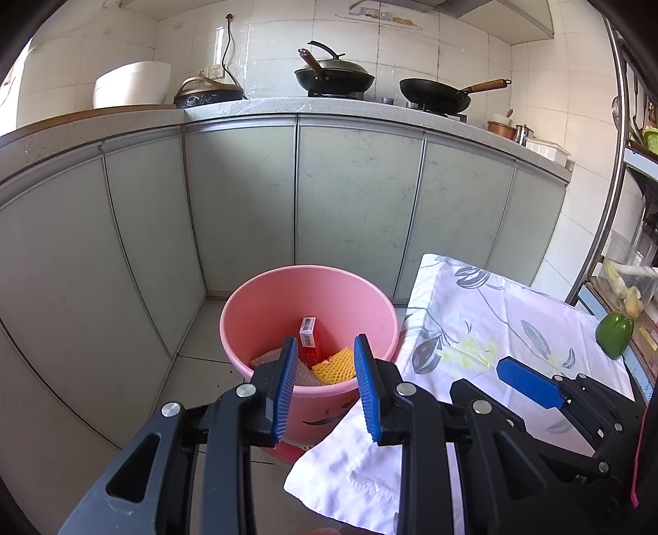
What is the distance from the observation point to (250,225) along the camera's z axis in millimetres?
834

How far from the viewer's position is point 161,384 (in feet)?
2.038

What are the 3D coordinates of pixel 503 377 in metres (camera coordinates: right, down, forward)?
(0.126, 0.069, 0.140)

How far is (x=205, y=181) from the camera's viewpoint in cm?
73.3

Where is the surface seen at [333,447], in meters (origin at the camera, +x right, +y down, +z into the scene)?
(0.005, 0.144, 0.186)

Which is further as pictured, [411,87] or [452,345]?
[411,87]

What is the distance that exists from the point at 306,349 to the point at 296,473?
27.3 cm

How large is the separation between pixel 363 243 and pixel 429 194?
11.48 inches

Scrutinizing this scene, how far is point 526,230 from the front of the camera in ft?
2.727

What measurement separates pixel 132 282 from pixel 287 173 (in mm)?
553

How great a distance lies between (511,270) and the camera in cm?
95.1

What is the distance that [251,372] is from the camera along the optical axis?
0.233 metres

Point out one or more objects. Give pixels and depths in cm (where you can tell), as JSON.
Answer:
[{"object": "green pepper", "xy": [614, 339]}, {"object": "red box", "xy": [309, 344], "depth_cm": 42.8}, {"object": "yellow foam net", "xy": [335, 364]}, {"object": "pink bucket", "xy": [267, 308], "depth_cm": 39.8}]

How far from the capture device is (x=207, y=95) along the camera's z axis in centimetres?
64.4

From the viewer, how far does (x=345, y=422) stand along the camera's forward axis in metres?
0.215

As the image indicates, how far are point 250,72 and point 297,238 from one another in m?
0.964

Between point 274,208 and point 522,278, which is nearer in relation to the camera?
point 274,208

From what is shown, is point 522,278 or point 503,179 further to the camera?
point 522,278
